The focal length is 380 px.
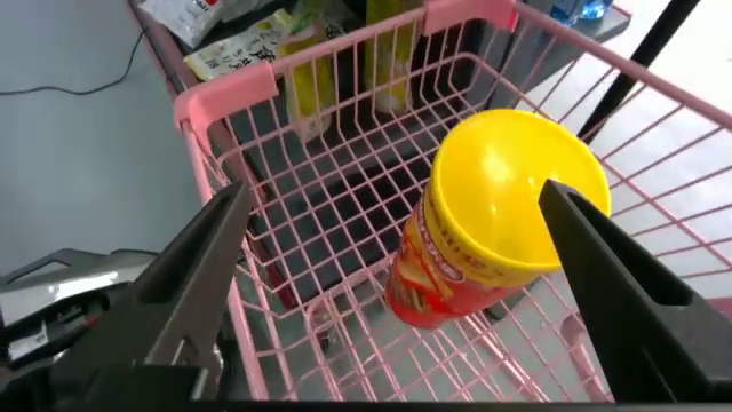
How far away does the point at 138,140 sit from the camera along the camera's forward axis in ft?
3.780

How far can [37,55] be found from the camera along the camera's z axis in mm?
1332

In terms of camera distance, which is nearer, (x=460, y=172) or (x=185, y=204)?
(x=460, y=172)

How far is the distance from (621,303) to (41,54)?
1.822 meters

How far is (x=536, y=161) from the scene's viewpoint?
15.1cm

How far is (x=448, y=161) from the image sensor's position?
15.1cm

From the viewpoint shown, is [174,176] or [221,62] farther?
[174,176]

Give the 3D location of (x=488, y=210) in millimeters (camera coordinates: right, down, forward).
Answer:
(47, 1, 143)

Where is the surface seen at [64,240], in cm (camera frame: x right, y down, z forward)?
(-81.8, 9.3, 102.3)

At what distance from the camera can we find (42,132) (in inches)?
46.81

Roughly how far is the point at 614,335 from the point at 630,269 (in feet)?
0.054

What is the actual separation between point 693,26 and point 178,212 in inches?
70.68

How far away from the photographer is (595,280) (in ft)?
0.306

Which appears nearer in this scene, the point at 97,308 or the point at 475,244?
the point at 475,244

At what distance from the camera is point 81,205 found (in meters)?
1.068

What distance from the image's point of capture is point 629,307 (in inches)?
3.16

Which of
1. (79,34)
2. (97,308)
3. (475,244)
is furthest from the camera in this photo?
(79,34)

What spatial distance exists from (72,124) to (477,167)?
1.450 metres

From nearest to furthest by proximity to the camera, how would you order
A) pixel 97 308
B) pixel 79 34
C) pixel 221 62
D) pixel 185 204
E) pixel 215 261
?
pixel 215 261
pixel 221 62
pixel 97 308
pixel 185 204
pixel 79 34

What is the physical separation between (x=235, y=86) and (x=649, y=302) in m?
0.278

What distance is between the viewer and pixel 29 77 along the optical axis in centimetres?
129.1

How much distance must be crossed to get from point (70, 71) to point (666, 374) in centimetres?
169.6

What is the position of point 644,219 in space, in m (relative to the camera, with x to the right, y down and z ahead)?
(0.775, 0.034, 1.043)
